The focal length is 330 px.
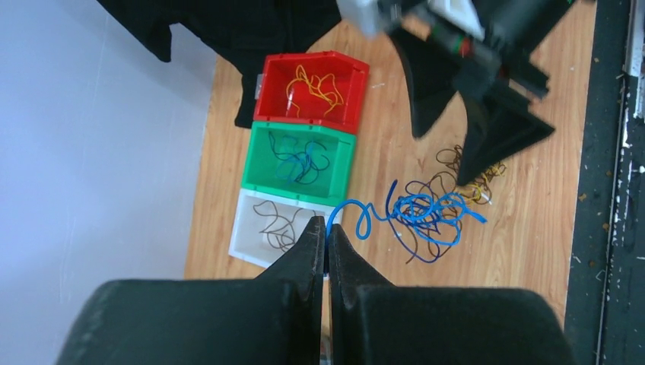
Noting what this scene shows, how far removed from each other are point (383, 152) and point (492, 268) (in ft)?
0.775

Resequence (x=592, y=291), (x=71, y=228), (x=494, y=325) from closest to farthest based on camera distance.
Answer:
(x=494, y=325) → (x=592, y=291) → (x=71, y=228)

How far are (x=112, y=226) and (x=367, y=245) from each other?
0.466 m

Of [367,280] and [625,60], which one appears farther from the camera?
[625,60]

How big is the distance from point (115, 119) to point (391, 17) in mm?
584

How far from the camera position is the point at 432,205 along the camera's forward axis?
491mm

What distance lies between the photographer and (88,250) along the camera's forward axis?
0.567 meters

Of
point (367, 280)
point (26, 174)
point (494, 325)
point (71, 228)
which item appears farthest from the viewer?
point (71, 228)

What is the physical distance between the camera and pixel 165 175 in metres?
0.681

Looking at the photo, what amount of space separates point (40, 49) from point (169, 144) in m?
0.251

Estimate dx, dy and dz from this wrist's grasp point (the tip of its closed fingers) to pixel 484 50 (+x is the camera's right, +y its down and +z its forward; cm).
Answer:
(8.8, -9.4, 3.3)

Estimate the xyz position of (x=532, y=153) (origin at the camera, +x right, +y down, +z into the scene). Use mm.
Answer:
(279, -43, 444)

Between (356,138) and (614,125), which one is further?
(356,138)

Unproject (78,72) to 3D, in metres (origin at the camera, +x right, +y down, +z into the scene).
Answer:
(-0.407, -0.184, 0.528)

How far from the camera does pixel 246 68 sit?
59.8 cm

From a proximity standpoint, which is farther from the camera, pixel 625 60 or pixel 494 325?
pixel 625 60

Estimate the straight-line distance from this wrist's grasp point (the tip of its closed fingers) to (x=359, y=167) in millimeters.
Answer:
420

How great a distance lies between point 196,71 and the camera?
0.723 metres

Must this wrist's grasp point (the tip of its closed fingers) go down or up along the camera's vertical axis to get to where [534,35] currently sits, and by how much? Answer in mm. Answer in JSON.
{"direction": "up", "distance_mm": 109}

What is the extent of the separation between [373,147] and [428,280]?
0.753 feet

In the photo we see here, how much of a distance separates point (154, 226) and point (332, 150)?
1.316ft

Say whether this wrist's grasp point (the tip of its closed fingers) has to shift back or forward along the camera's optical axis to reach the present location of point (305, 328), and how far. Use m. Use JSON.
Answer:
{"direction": "back", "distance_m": 0.100}

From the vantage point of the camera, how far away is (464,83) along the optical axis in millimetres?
183

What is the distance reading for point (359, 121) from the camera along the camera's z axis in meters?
0.571

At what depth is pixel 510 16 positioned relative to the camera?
0.621ft

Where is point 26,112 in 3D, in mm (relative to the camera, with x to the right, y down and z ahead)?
(-443, -108, 476)

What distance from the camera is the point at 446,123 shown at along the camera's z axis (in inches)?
19.77
